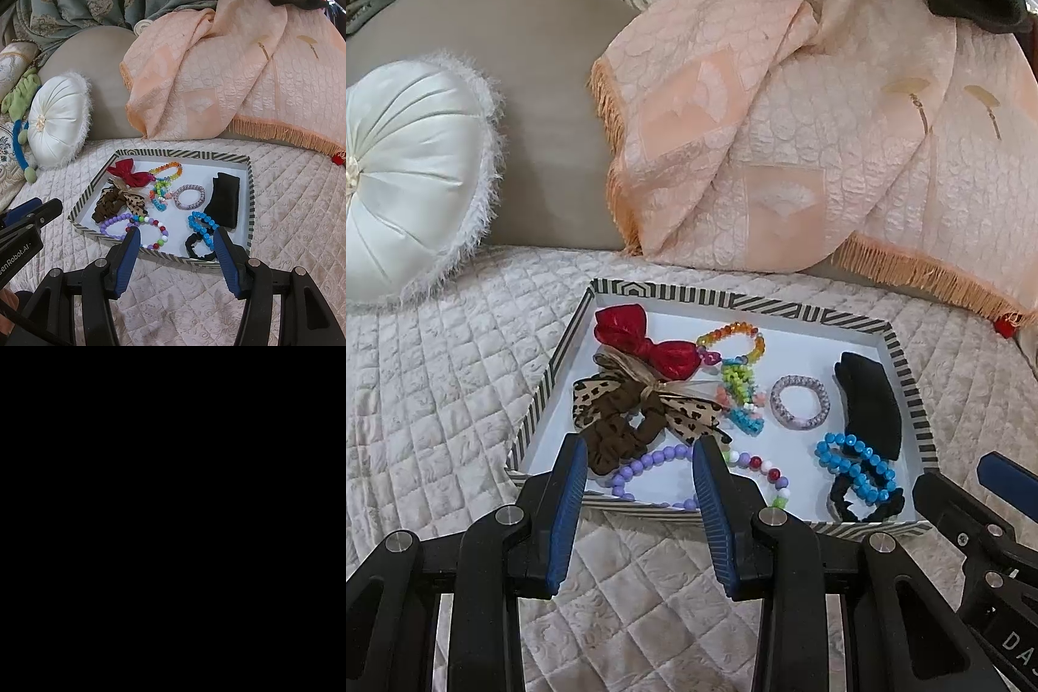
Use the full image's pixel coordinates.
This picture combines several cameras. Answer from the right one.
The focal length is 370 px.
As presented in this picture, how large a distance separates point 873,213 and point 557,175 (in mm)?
424

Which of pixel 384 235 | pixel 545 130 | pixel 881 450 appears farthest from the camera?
pixel 545 130

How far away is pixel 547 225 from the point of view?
20.16 inches

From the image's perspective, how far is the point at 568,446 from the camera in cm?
10.6

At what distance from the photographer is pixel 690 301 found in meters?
0.386

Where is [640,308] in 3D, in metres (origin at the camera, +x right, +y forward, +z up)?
(-0.050, 0.368, 0.037)

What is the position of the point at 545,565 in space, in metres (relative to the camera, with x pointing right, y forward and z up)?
(-0.028, 0.062, -0.044)

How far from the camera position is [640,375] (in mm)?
301

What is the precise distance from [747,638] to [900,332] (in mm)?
385

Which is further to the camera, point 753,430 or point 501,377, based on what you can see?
point 501,377

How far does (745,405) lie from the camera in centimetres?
30.7

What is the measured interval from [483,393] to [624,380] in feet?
0.444

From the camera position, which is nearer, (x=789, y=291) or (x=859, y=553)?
(x=859, y=553)

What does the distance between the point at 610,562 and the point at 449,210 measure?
1.333 ft

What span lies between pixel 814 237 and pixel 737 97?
0.624ft

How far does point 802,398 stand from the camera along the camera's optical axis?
333 millimetres

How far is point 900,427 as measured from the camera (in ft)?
0.904

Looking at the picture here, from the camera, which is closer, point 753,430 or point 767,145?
point 753,430

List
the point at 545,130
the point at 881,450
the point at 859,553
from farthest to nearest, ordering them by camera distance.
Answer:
1. the point at 545,130
2. the point at 881,450
3. the point at 859,553

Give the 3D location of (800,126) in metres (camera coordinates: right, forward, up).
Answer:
(0.138, 0.383, 0.261)

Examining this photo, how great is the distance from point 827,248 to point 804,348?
5.77 inches

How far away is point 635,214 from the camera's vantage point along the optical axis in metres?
0.457

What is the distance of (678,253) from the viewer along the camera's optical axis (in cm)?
47.6
